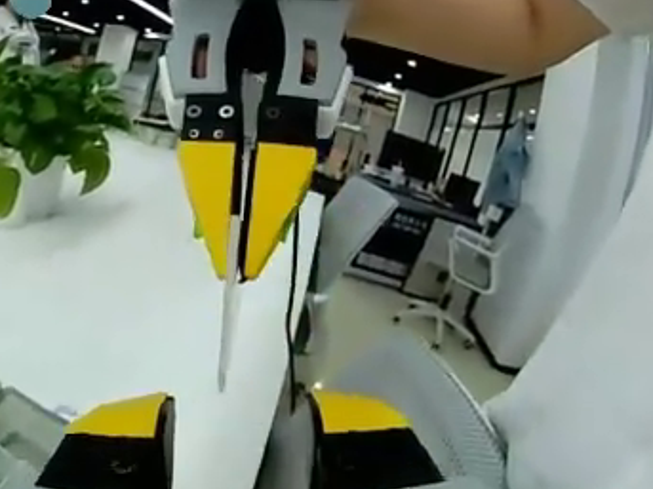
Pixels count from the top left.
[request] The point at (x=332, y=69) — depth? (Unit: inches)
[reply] 6 in
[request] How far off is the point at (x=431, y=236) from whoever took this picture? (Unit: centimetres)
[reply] 294 cm
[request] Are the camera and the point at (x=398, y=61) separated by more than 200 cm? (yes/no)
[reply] Yes
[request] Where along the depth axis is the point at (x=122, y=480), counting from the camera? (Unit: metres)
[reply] 0.06 m
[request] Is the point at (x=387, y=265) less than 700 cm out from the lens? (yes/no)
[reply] Yes
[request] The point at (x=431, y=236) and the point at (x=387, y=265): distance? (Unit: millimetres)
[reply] 413 mm
